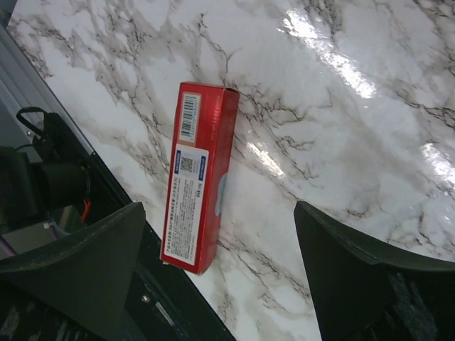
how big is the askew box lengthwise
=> about 18.4cm
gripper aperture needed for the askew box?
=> about 5.6cm
